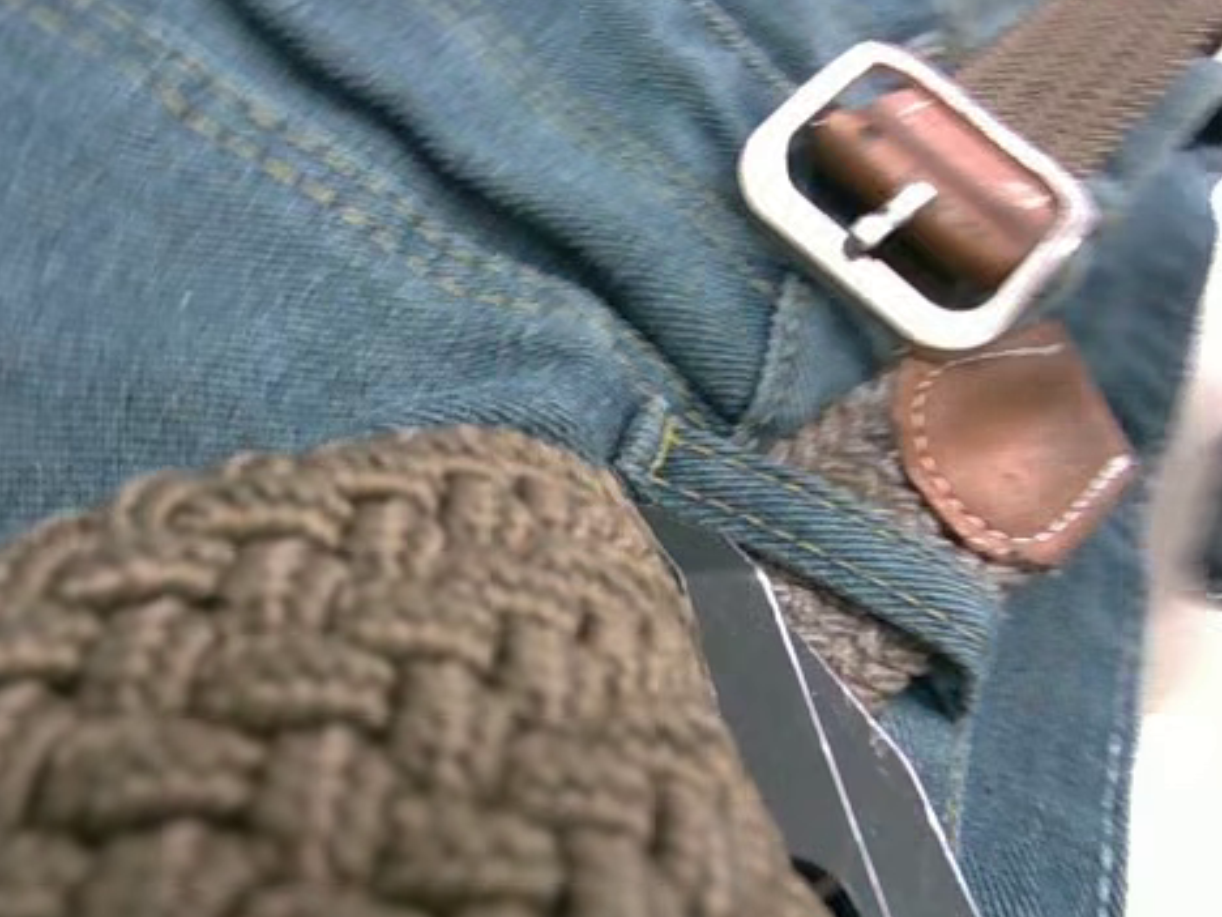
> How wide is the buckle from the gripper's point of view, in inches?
1.5 inches
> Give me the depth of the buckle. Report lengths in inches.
4.6 inches
